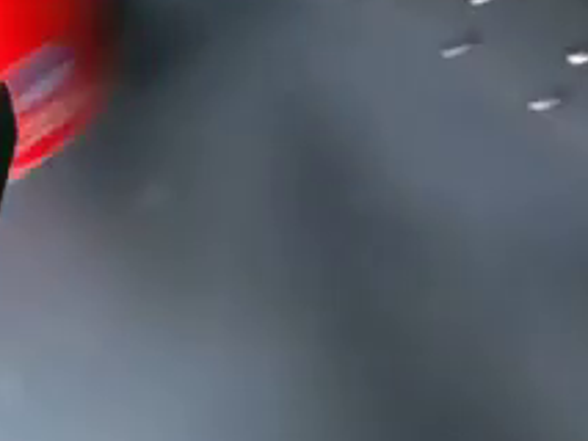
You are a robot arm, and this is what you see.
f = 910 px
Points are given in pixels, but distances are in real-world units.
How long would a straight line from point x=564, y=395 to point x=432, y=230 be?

It comes to 50 millimeters.

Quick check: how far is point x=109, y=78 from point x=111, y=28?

I'd say 14 millimeters.

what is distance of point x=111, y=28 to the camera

233 millimeters from the camera.

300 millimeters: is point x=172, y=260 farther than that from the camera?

nope

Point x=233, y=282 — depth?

Around 217 millimeters.

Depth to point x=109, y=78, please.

It's about 231 millimeters away.

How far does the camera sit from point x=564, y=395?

218 millimeters, roughly.

